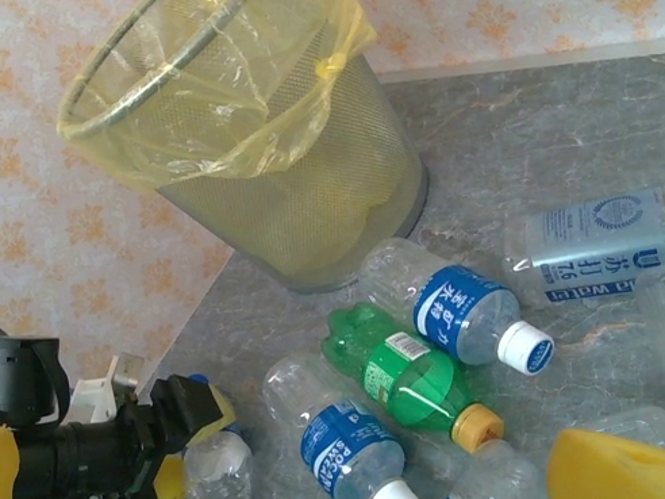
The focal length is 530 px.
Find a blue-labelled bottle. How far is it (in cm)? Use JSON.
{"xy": [356, 461], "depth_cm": 35.2}
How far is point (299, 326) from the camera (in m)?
0.547
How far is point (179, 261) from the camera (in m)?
0.745
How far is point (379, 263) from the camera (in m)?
0.442
